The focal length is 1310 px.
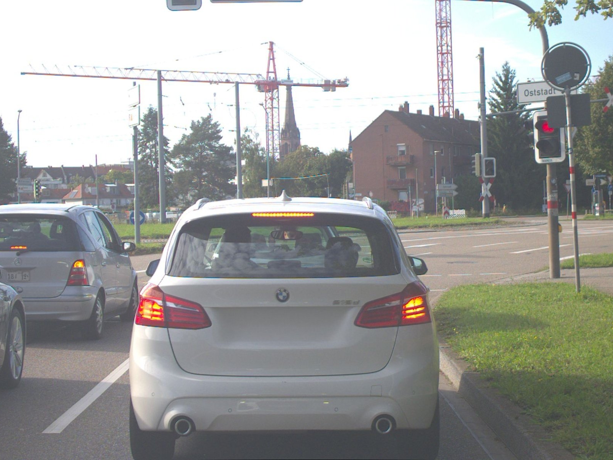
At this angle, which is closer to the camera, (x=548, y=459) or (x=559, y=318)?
(x=548, y=459)

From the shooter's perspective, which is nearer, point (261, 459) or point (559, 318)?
point (261, 459)

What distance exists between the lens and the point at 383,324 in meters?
7.08

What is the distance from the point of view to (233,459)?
7.66m

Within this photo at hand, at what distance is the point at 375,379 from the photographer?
7.02 metres

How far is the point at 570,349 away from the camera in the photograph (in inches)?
474

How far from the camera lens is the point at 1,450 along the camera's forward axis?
841 centimetres

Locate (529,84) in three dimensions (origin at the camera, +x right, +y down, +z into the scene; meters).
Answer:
(4.26, -2.75, 25.07)

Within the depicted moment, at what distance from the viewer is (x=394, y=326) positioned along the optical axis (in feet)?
23.1

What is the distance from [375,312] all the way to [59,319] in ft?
26.6

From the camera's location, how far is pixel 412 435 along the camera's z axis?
23.0 ft

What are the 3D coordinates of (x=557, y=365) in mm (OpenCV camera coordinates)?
(2043, 1099, 10698)

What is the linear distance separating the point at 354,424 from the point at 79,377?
17.8ft

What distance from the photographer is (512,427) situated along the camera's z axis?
27.9ft

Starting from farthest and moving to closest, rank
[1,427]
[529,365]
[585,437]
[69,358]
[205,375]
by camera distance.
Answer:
[69,358], [529,365], [1,427], [585,437], [205,375]

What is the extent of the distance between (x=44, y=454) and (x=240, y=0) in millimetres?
17264

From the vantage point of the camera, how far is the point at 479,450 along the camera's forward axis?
835 centimetres

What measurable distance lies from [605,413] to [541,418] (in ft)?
1.33

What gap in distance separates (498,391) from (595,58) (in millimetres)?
9498

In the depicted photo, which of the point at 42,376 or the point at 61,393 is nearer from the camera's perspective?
the point at 61,393

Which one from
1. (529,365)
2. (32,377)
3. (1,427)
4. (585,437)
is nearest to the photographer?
(585,437)

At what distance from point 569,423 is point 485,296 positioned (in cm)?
1040

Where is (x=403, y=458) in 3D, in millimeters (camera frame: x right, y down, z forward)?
(526, 1226, 7098)
